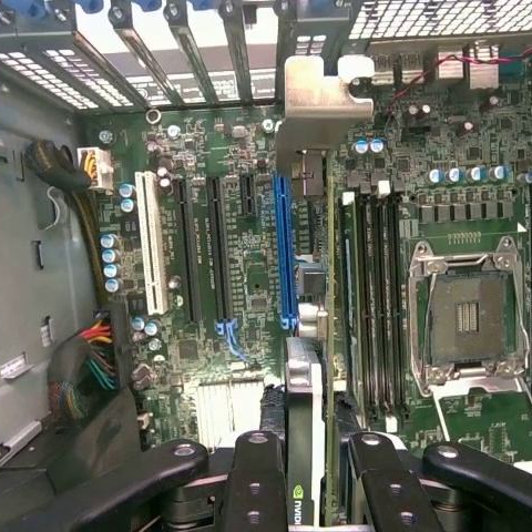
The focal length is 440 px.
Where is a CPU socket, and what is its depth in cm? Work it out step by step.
Pixel: (467, 324)
Endpoints: (461, 254), (472, 377)
Size in the image = sqrt((472 - 461)^2 + (377 - 254)^2) = 123 px
True size: about 8.0 cm
Distance = focal length * true size / size in the image = 440 * 8.0 / 123 = 28.6 cm
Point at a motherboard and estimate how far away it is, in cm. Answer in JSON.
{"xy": [447, 185], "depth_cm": 27.6}
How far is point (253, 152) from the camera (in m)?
0.271
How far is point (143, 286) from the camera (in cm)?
27.5
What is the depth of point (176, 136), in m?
0.268
